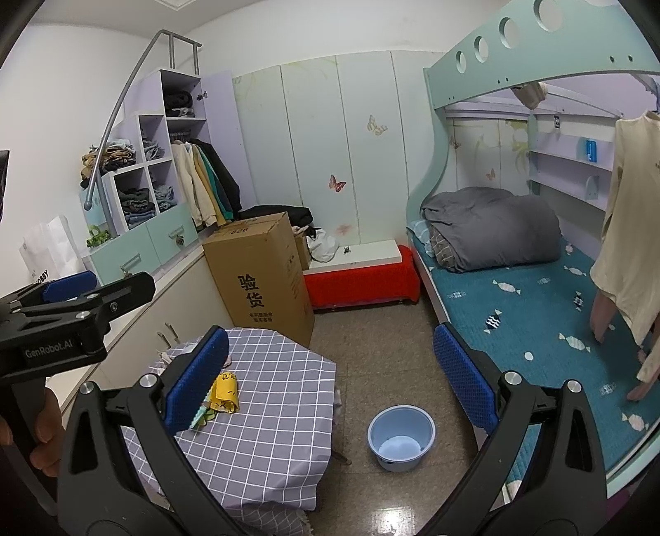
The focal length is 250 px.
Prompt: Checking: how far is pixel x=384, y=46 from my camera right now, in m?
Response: 1.339 meters

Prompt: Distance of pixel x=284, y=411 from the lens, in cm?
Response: 45.5 centimeters

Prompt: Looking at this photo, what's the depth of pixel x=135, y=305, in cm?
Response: 10.8 centimeters

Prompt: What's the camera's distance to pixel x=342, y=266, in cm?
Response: 172.0 centimeters

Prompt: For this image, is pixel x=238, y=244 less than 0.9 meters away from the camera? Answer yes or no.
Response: no

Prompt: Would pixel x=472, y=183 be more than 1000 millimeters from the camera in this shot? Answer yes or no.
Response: yes

